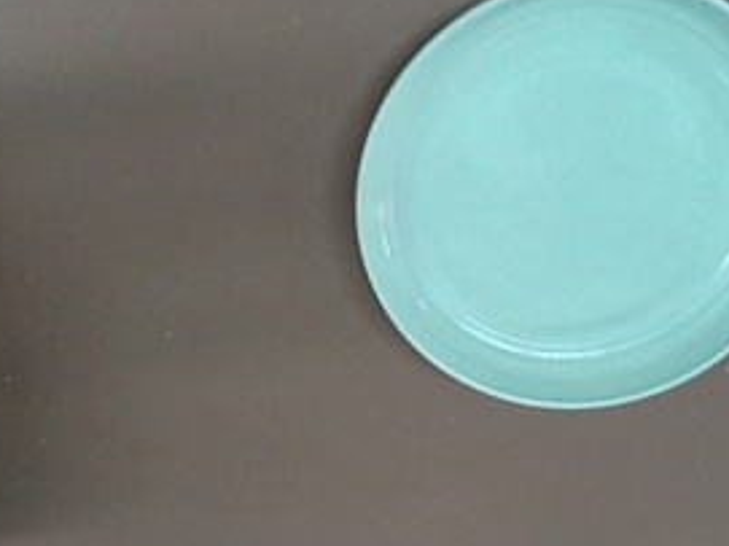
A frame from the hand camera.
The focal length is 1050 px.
Question: Depth of the spot at 507,14 from the viewer, in cm?
Answer: 46.7 centimeters

Question: Can you tell how far the spot at 641,498 is from the camera, in cm?
Answer: 55.8 centimeters

Question: For this image, determine the depth of the spot at 25,65. In cm, please.
Answer: 49.2 centimeters

Question: For this image, determine the depth of the spot at 447,385. In cm, please.
Answer: 54.1 centimeters

